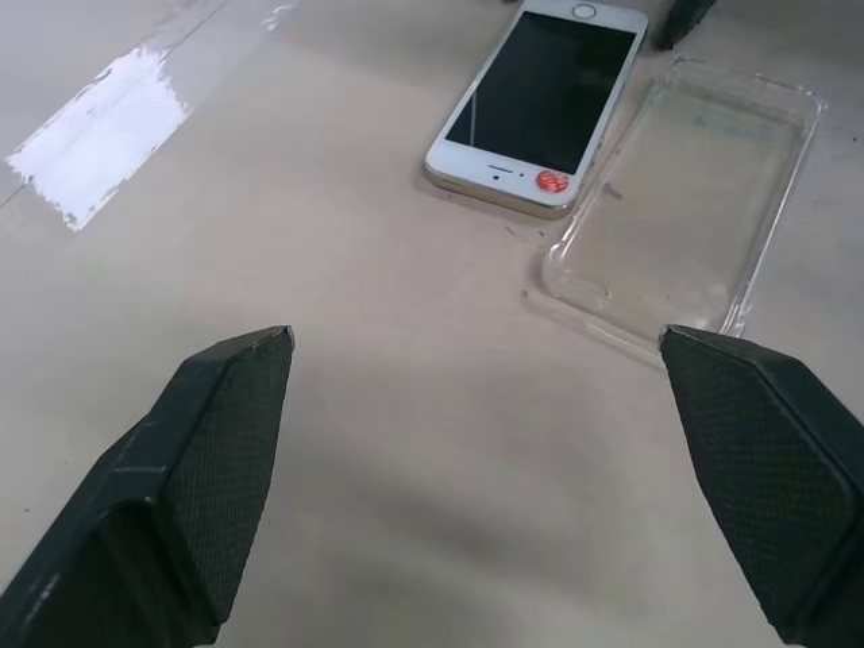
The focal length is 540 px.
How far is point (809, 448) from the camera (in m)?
0.062
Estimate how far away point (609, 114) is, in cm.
19.3
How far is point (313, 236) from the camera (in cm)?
17.4
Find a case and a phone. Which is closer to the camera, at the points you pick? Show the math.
Case: at (689, 203), depth ≈ 17.3 cm
Phone: at (536, 105), depth ≈ 19.5 cm
Comparison: 17.3 < 19.5
Answer: case
